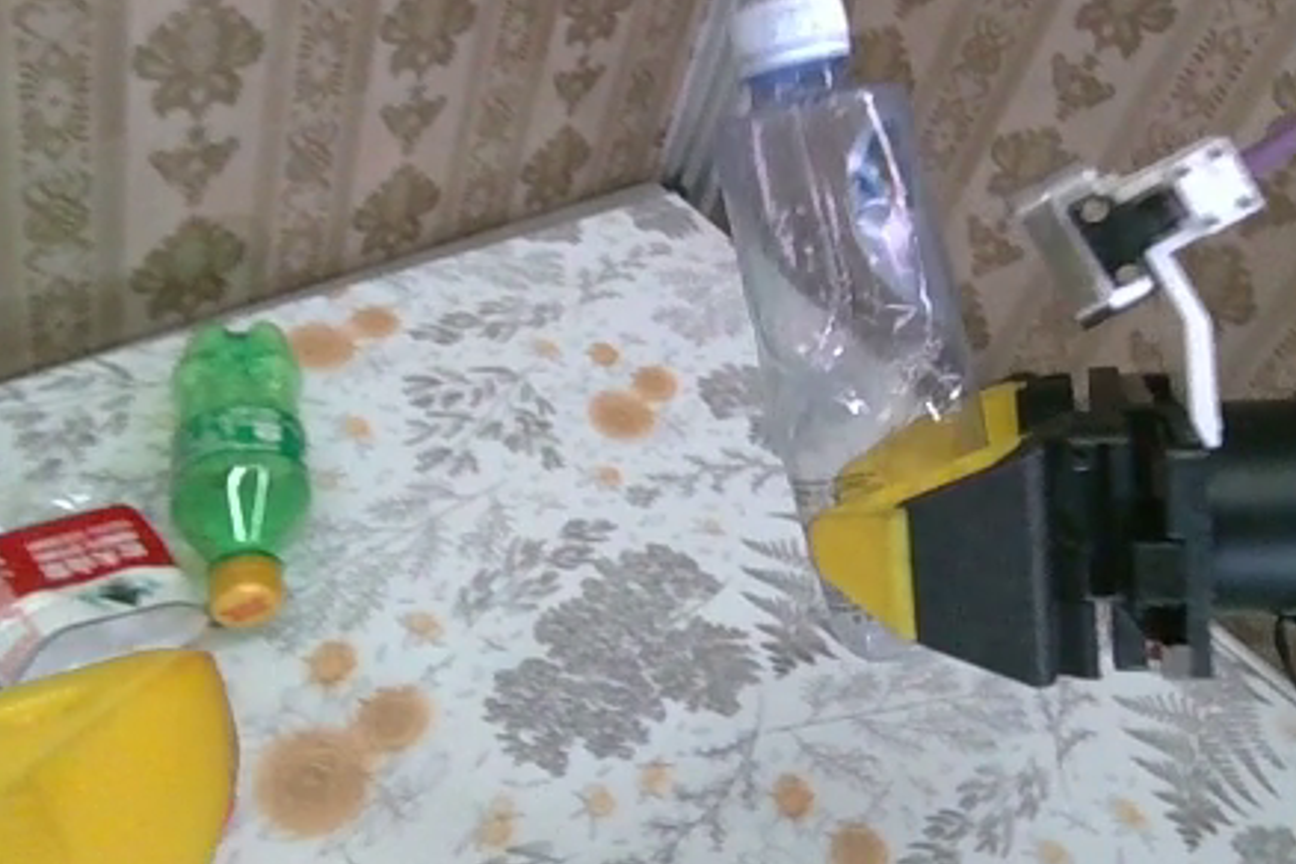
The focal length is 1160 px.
10 centimeters of clearance, enough for the green bottle? (Y/N) -> Y.
Estimate the true distance between the green bottle seen at <238, 463> and the red-and-white label seen at <81, 590>. -> 8.1 centimeters.
